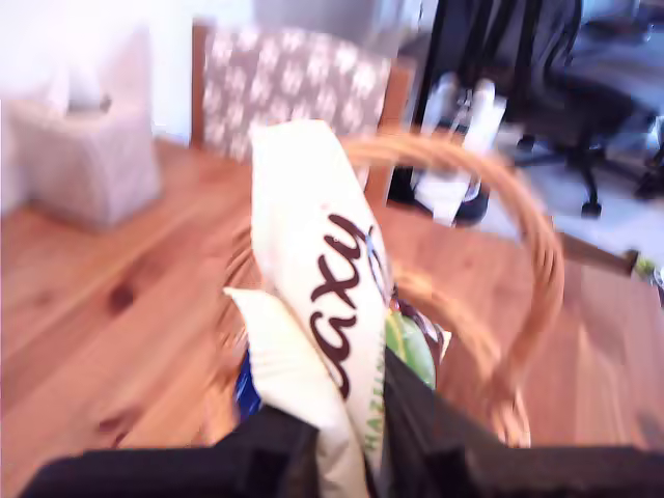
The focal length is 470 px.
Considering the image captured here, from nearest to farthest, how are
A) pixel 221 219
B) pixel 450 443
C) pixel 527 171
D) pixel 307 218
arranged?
pixel 450 443 < pixel 307 218 < pixel 221 219 < pixel 527 171

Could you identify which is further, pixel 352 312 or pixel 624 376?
pixel 624 376

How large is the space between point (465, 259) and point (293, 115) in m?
0.304

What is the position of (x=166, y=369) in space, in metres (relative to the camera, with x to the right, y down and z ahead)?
(-0.150, 0.100, 0.410)

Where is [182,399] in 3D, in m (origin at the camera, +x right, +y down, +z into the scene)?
(-0.130, 0.120, 0.389)

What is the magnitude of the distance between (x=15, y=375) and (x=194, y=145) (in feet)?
1.442

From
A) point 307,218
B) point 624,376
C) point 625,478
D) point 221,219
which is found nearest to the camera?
point 625,478

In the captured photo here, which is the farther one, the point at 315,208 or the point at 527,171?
the point at 527,171

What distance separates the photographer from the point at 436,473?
69 mm

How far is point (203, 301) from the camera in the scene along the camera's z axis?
1.567 feet

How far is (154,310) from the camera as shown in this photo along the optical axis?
0.462m

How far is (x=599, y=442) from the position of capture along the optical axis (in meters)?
0.391

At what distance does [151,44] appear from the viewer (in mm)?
661

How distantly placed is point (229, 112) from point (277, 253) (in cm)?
62.5

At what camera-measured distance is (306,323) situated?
0.326 ft

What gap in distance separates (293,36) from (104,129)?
0.268 m

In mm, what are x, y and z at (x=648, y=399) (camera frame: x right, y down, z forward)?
(282, 132, 428)

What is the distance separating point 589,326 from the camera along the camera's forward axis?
0.498 metres

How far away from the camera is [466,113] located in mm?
1880

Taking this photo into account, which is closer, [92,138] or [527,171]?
[92,138]

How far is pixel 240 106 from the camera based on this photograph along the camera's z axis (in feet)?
2.198

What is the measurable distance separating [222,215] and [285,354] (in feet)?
1.727

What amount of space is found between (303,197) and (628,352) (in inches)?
18.99
